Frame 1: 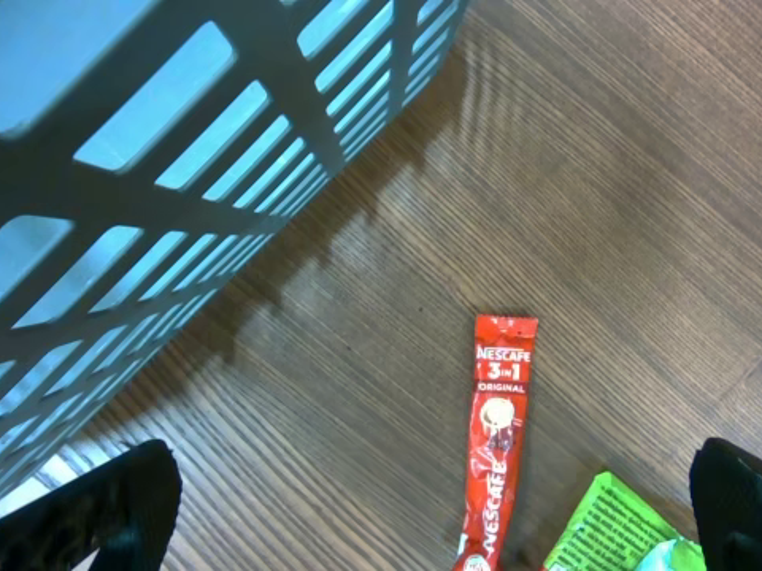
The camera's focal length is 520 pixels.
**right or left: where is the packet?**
right

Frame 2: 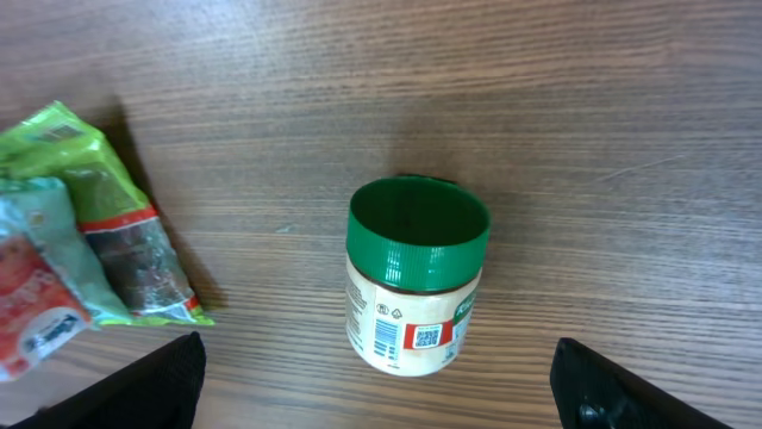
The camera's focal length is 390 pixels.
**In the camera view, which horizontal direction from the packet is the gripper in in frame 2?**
right

